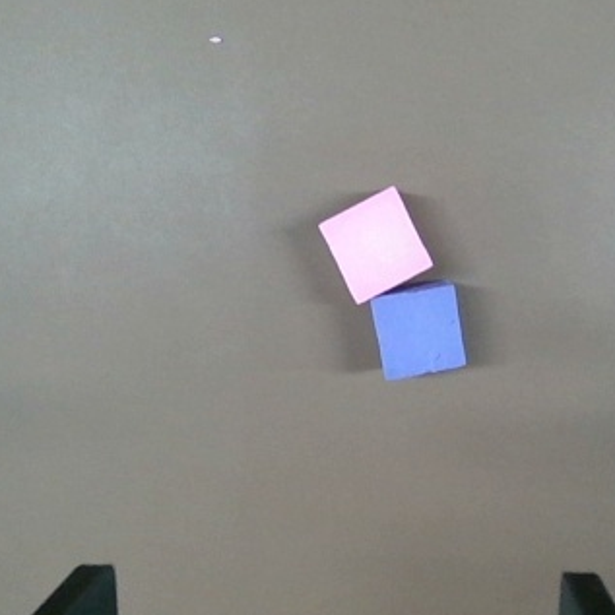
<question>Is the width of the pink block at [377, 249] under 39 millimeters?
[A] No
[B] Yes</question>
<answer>[A] No</answer>
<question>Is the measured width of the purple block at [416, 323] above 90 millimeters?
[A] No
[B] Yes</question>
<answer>[A] No</answer>
